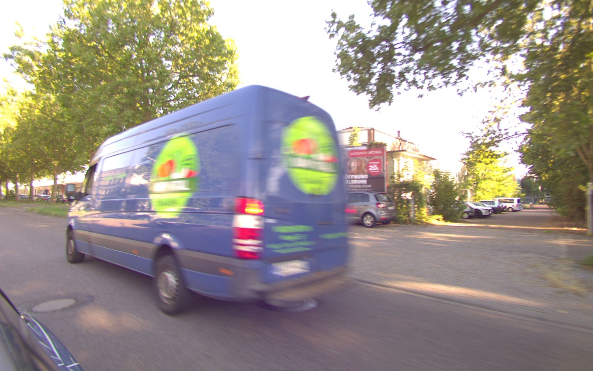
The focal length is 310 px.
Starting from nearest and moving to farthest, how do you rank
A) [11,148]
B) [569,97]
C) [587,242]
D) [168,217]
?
[168,217] → [569,97] → [587,242] → [11,148]

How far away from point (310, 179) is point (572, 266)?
7.98 m

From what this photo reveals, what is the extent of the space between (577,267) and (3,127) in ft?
140

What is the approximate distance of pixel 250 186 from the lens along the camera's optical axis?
111 inches

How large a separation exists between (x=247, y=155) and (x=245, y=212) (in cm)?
55

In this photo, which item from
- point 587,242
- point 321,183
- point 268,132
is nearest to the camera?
point 321,183

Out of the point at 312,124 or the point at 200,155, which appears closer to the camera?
the point at 312,124

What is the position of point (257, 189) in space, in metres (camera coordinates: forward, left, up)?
(2.76, 0.31, -0.04)

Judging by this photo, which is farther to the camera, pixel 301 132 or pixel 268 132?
pixel 268 132

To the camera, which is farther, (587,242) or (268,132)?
(587,242)

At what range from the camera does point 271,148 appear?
9.04 feet

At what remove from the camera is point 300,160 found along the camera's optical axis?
8.14ft

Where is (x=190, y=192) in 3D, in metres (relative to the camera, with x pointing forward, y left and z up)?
(3.52, 1.16, -0.08)

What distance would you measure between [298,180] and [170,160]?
2.19 metres

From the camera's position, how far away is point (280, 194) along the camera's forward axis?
2601 mm

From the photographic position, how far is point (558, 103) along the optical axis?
10.0m

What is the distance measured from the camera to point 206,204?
10.7 ft

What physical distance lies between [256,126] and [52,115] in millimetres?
32522

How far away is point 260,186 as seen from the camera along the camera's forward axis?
9.01 feet

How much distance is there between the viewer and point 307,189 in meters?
2.39

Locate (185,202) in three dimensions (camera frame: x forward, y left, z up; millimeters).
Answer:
(3550, 1231, -201)

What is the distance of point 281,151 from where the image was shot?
2.69m

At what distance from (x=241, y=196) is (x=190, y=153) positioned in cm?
114
